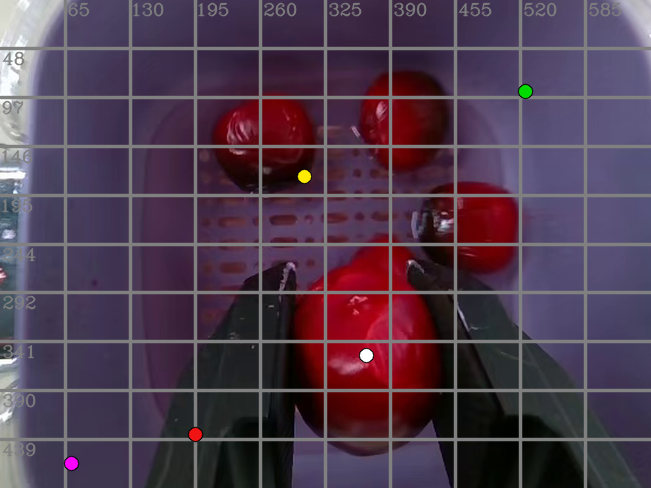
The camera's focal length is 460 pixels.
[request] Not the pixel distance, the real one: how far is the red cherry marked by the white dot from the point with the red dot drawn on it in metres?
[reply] About 0.026 m
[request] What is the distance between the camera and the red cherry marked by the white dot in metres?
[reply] About 0.069 m
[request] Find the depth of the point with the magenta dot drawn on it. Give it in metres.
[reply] About 0.097 m
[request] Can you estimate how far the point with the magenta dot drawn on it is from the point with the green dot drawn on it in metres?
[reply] About 0.152 m
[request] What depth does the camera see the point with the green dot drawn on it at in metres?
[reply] About 0.138 m
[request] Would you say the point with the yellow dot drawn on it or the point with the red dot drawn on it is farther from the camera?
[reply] The point with the yellow dot drawn on it
